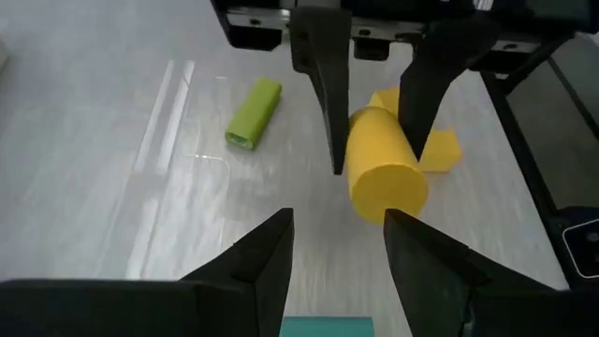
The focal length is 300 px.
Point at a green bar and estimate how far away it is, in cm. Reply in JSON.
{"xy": [253, 111], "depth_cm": 26.7}
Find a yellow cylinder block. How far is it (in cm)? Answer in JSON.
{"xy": [384, 168], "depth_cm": 11.1}
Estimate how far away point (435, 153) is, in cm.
26.2
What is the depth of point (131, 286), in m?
0.037
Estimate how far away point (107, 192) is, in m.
0.223
